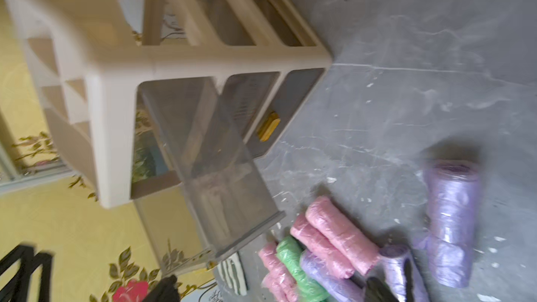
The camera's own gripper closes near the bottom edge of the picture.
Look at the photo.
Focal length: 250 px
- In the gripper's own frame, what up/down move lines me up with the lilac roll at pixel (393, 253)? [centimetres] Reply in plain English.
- In the gripper's own frame, the vertical correction needed to align with the lilac roll at pixel (393, 253) is 14.1 centimetres down.
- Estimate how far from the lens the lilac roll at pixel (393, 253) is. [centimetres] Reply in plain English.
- That's 28.6 centimetres.
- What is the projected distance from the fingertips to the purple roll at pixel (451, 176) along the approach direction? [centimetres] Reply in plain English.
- About 12.2 centimetres along the axis.
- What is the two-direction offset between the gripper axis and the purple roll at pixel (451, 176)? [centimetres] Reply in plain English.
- It's 15.7 centimetres to the right and 3.0 centimetres down.
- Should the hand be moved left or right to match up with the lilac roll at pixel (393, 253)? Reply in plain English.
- Right, as far as I can tell.
